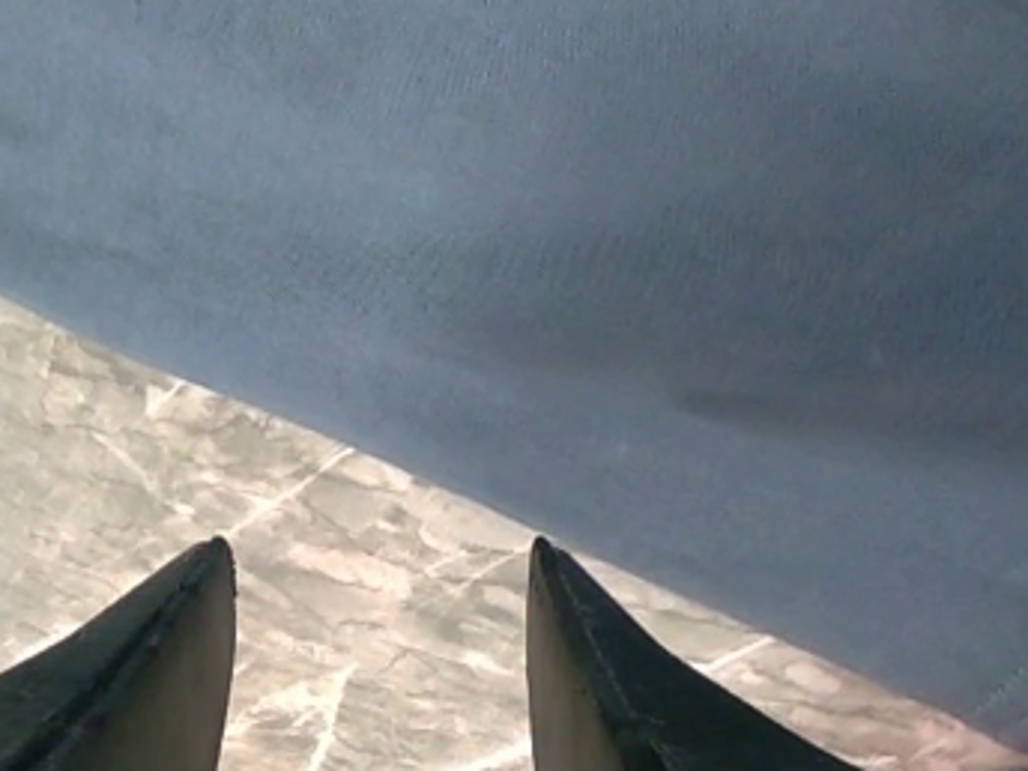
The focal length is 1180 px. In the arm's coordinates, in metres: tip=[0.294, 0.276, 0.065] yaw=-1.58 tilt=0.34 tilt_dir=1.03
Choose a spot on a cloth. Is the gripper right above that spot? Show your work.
Cloth: pixel (769, 147)
Going straight down, the gripper lands at: (469, 367)
Error right in the image ≈ 0.038 m
Error up in the image ≈ 0.040 m
Image right, in the arm's axes = (cos(yaw), sin(yaw)) = (cos(-1.58), sin(-1.58)) = (-0.009, -1.000)
Image up, in the arm's axes = (-sin(yaw), cos(yaw)) = (1.000, -0.009)
Move = error right * image right + error up * image up = 0.038 * (-0.009, -1.000) + 0.040 * (1.000, -0.009) = (0.040, -0.038) m
Target = tip + move = (0.294, 0.276) + (0.040, -0.038) = (0.334, 0.238) m
Distance to move = sqrt(0.040^2 + (-0.038)^2) = 0.055 m
Lined up (within 0.02 m)? 0.055 >= 0.02, so no
